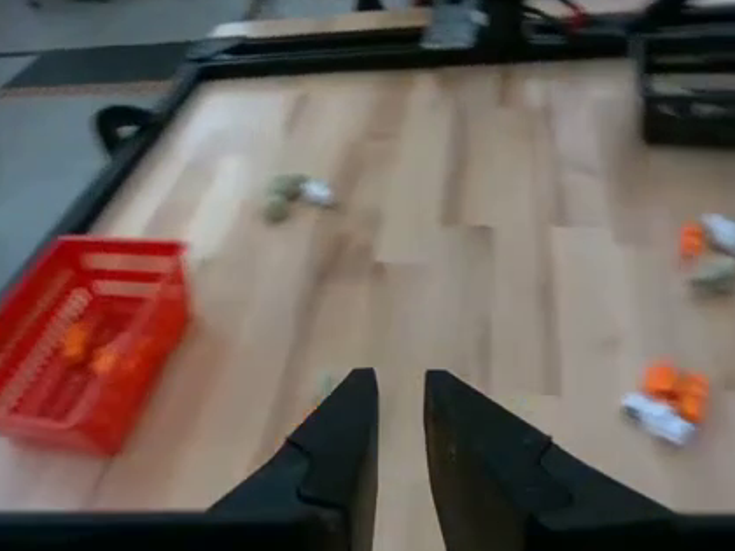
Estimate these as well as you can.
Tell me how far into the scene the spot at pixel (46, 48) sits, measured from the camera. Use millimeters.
3312 millimetres
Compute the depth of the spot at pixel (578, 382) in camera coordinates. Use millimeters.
340 millimetres
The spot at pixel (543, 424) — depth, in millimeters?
323 millimetres
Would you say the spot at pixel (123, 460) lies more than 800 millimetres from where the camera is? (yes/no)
no
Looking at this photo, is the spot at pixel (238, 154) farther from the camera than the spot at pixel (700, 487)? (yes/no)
yes
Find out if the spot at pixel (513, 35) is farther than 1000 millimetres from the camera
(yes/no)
no
